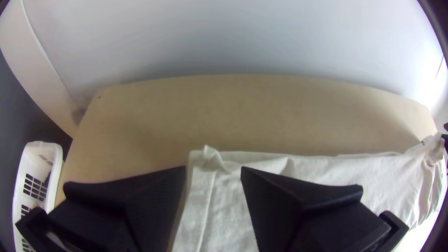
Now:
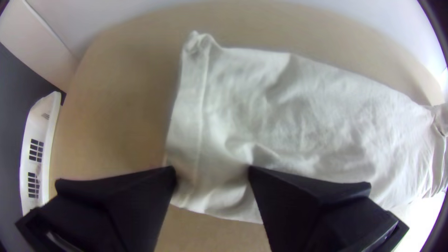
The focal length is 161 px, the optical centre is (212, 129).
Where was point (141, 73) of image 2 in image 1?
[149, 160]
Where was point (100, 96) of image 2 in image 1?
[107, 171]
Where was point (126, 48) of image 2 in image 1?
[131, 123]
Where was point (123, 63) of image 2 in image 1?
[129, 142]
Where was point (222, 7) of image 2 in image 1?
[223, 88]
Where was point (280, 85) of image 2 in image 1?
hidden
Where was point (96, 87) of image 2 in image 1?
[103, 160]
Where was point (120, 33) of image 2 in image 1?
[123, 101]
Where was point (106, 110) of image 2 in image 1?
hidden
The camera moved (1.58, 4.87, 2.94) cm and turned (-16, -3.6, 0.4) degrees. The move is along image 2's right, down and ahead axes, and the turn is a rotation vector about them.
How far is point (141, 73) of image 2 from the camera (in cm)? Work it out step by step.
Match in image 1: (149, 160)
Lens distortion: too large to triangulate
Estimated depth ≈ 16.4 cm
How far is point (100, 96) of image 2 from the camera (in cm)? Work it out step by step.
Match in image 1: (107, 171)
Lens distortion: too large to triangulate
Estimated depth ≈ 17.0 cm
